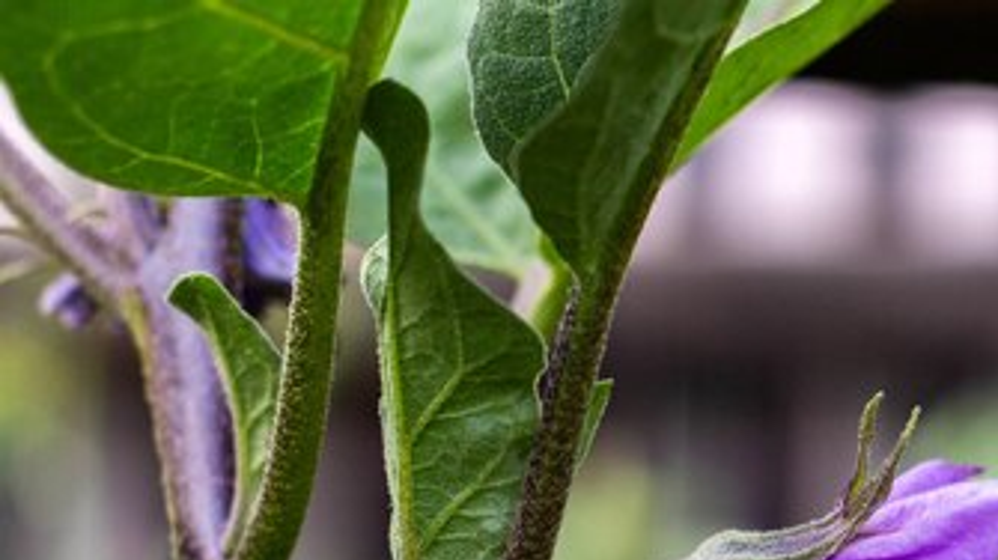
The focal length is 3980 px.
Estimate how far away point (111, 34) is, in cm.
38.8
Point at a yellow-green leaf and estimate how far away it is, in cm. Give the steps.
Position in the image: (236, 376)
Edge pixels: (204, 272), (242, 525)
Apparent span = sqrt((242 - 204)^2 + (525 - 272)^2) = 256 px
Physical span ≈ 2.8 cm
Distance from the camera = focal length * physical span / apparent span = 3980 * 2.8 / 256 = 43.5 cm
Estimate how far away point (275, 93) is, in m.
0.41
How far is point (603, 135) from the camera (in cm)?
38.5
